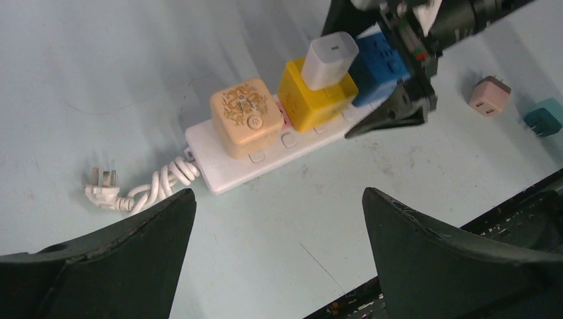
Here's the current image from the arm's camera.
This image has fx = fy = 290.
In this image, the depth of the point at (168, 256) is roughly 0.113 m.
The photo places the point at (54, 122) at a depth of 0.317 m.
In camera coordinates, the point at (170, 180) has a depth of 0.308 m.
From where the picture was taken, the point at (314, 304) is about 0.317 m away.
